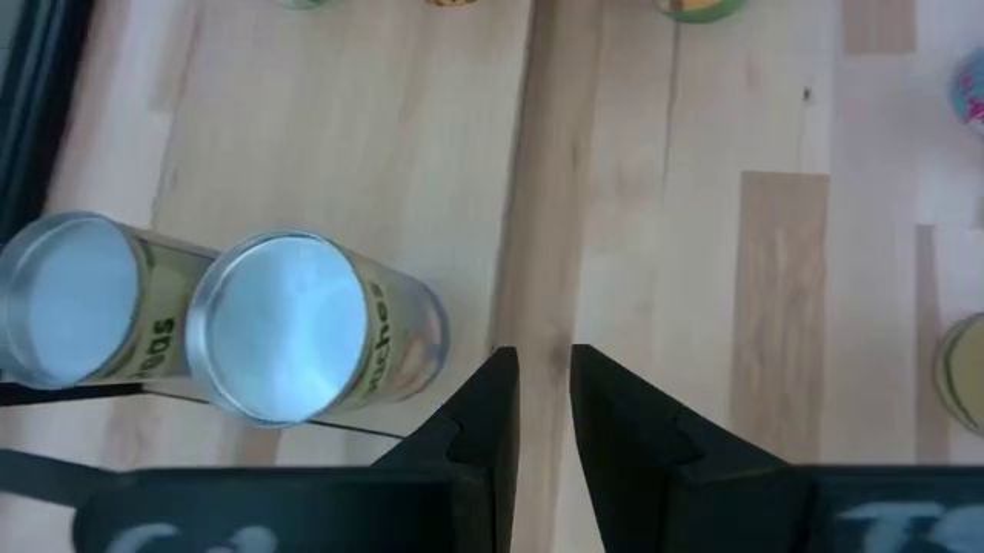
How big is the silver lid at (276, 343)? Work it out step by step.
Physical size ≈ 6.6 cm
Endpoints: (276, 231), (276, 424)
Size in the image = 424 - 231 = 193 px
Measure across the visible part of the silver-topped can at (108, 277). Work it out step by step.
Physical size ≈ 6.1 cm
Endpoints: (108, 218), (108, 381)
Size in the image = 381 - 218 = 163 px
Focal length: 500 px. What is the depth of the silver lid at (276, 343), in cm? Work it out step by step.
Depth = focal length × physical size / size in the image = 500 × 6.6 / 193 = 17.1 cm
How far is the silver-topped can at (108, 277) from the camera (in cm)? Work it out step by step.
Depth = focal length × physical size / size in the image = 500 × 6.1 / 163 = 18.7 cm
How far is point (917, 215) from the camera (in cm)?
26.8
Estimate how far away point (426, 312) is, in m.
0.228
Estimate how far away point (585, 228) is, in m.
0.299
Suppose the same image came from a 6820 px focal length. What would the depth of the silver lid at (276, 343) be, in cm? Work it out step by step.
Depth = focal length × physical size / size in the image = 6820 × 6.6 / 193 = 233.2 cm
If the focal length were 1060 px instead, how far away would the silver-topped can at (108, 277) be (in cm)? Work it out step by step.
Depth = focal length × physical size / size in the image = 1060 × 6.1 / 163 = 39.7 cm
